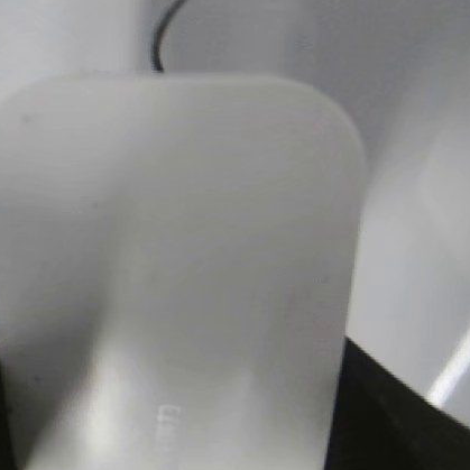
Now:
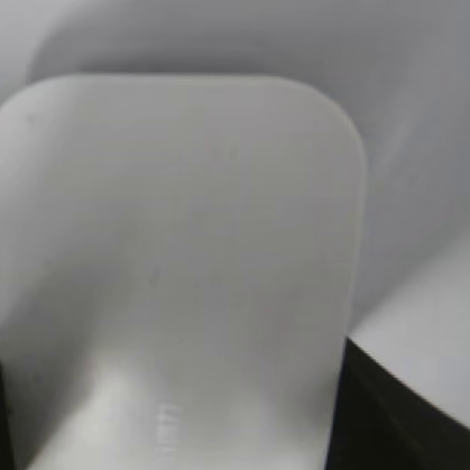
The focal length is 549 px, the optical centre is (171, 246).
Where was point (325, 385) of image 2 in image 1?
on the gripper
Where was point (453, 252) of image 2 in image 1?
out of view
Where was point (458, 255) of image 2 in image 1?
out of view
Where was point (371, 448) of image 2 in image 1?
on the gripper
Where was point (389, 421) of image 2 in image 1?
on the gripper
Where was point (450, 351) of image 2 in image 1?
out of view
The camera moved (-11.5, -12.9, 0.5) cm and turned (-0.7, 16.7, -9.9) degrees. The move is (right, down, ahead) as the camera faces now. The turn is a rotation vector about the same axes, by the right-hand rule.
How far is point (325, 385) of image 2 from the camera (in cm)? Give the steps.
In image 1: it moves with the camera, so can't triangulate
Estimated depth ≈ 10.0 cm
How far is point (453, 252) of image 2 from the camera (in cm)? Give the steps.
In image 1: out of view, so can't triangulate
Estimated depth ≈ 12.5 cm
